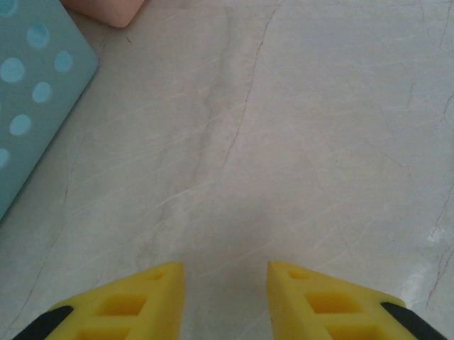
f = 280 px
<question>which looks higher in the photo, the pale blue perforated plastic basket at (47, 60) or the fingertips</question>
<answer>The pale blue perforated plastic basket at (47, 60).</answer>
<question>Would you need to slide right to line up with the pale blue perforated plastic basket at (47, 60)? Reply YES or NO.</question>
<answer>NO.</answer>
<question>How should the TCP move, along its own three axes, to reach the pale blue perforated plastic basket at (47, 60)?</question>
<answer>Left 64 mm; up 64 mm; forward 40 mm.</answer>
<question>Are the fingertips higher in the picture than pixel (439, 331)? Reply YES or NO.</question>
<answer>YES.</answer>
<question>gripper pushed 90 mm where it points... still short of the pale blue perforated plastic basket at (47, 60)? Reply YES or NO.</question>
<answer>NO.</answer>
